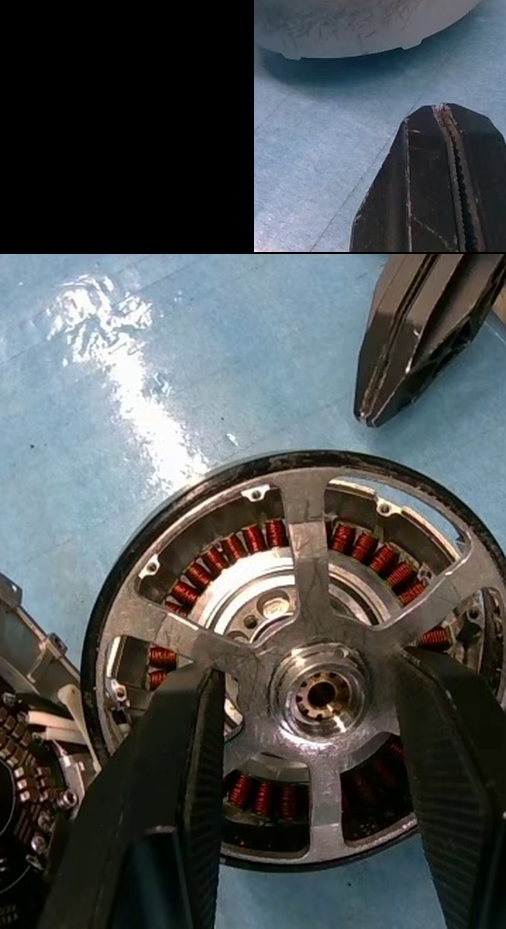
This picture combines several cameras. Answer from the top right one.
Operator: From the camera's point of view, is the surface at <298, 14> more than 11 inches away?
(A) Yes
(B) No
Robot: B
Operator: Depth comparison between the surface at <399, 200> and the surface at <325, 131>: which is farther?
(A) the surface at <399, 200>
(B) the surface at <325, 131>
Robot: B
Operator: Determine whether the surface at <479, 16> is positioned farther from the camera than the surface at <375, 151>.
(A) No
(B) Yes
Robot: B
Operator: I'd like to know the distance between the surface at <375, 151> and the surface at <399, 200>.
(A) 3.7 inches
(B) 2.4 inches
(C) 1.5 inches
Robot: B
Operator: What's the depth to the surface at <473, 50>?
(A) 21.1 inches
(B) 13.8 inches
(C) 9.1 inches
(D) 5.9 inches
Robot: D
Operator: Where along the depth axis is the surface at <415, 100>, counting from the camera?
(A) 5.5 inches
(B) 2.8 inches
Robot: A
